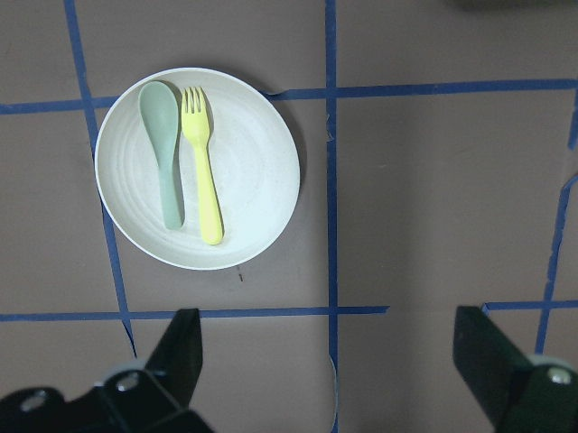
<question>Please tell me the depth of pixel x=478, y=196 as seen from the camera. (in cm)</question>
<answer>about 43.3 cm</answer>
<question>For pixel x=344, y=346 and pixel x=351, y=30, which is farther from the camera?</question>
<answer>pixel x=344, y=346</answer>
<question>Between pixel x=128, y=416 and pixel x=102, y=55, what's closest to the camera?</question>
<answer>pixel x=128, y=416</answer>
